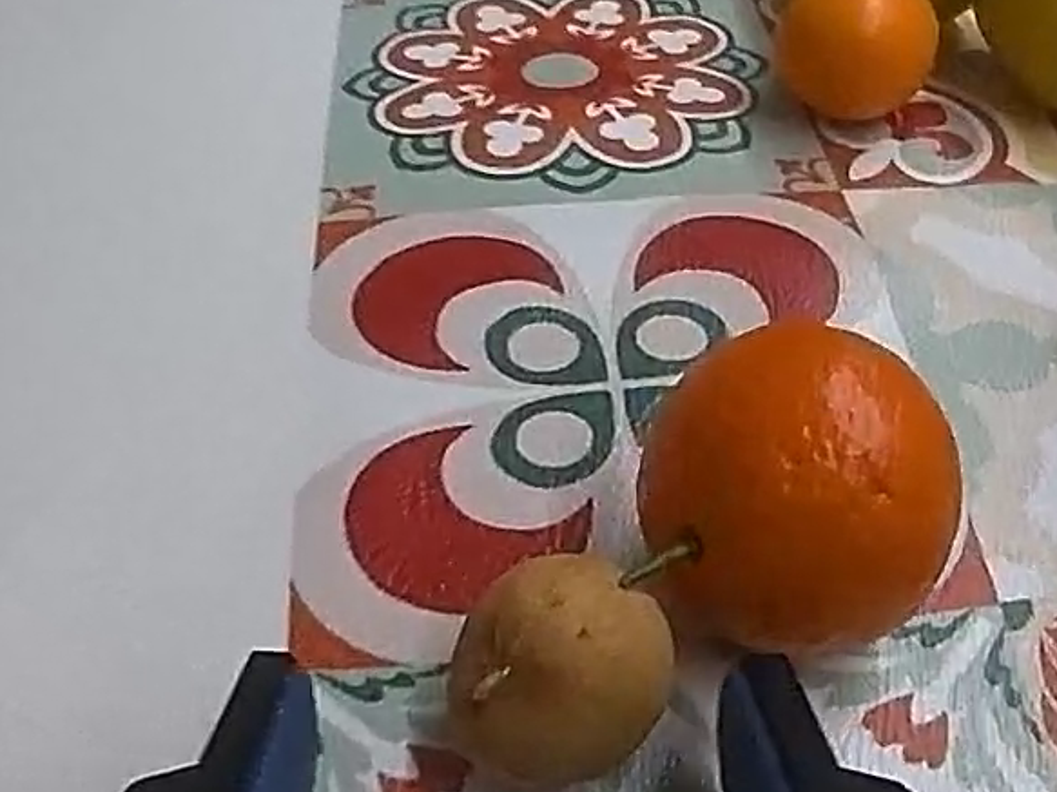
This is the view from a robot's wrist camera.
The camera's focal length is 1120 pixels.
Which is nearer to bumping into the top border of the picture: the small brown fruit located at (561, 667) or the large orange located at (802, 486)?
the large orange
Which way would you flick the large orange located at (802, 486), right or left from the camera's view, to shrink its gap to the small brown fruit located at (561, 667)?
left
